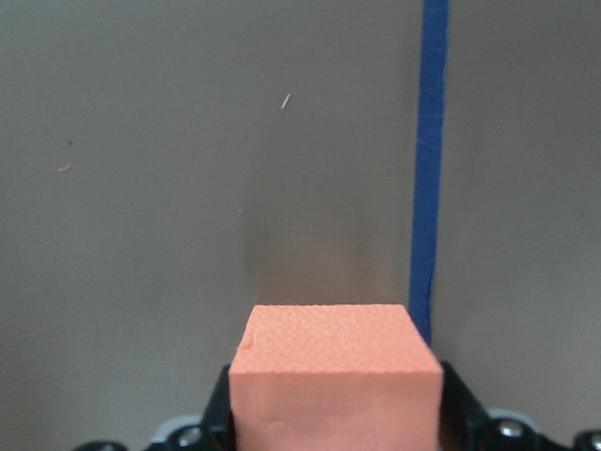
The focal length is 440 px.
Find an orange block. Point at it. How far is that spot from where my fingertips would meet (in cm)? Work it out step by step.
Where the fingertips would meet: at (334, 384), depth: about 16.0 cm
Orange block: at (329, 378), depth: about 11.5 cm
Ahead = object depth - fingertip depth = 11.5 - 16.0 = -4.5 cm
Right of the fingertips: about -0.5 cm
Down from the fingertips: about -1.8 cm
Distance = sqrt(ahead^2 + right^2 + down^2) = sqrt((-4.5)^2 + (-0.5)^2 + (-1.8)^2) = 4.9 cm
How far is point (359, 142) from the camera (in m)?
0.169
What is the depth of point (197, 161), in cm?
17.0
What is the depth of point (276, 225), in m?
0.172
